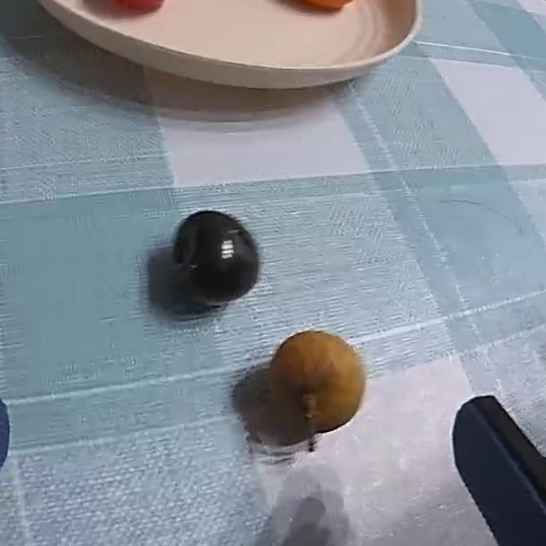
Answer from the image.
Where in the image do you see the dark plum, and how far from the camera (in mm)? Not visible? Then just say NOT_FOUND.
column 216, row 250, 171 mm
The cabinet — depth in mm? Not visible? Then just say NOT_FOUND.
NOT_FOUND
